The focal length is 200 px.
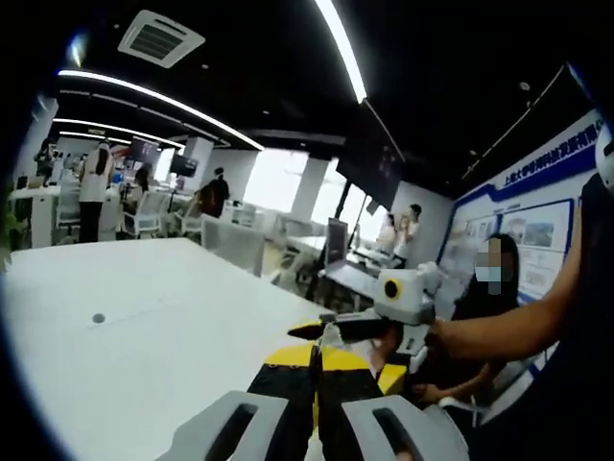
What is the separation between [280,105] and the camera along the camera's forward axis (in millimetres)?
2835

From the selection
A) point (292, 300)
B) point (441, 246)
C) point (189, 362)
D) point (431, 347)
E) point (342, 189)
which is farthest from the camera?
point (342, 189)

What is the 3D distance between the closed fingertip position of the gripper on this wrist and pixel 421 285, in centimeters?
16.5

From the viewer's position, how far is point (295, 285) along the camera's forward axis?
230.8cm

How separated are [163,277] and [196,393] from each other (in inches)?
18.68

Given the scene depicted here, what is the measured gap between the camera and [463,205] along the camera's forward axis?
2905 millimetres

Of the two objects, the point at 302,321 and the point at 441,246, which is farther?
the point at 441,246

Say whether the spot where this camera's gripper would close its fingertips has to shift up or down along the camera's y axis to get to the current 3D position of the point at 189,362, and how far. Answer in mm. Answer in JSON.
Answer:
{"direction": "down", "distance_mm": 178}

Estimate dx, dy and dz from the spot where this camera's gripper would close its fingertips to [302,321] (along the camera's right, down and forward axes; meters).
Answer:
(-0.046, 0.185, 0.513)

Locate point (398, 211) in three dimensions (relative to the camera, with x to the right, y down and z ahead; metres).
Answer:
(1.701, -0.785, 3.972)

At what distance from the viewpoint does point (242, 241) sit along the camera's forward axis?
104.5cm

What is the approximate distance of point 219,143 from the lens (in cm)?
509.5

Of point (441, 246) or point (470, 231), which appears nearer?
point (470, 231)

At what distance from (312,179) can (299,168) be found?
17.54 inches

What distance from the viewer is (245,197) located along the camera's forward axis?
5071 mm

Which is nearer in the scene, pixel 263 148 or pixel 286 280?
pixel 286 280

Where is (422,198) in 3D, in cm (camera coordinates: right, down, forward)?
(222.6, -107.8, 379.5)

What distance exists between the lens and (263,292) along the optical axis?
750 mm

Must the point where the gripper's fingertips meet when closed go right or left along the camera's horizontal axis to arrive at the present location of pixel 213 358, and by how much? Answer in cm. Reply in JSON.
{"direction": "left", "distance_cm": 21.9}

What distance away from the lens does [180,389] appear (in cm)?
23.0

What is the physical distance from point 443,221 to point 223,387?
14.576ft

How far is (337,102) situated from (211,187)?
2.27 metres

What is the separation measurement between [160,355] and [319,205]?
4.51 metres

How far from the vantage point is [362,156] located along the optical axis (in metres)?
0.73

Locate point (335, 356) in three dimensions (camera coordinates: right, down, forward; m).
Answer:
(0.009, 0.053, 0.091)

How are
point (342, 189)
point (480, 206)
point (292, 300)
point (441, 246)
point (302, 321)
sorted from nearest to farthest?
1. point (302, 321)
2. point (292, 300)
3. point (480, 206)
4. point (441, 246)
5. point (342, 189)

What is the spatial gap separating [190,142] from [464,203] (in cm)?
682.5
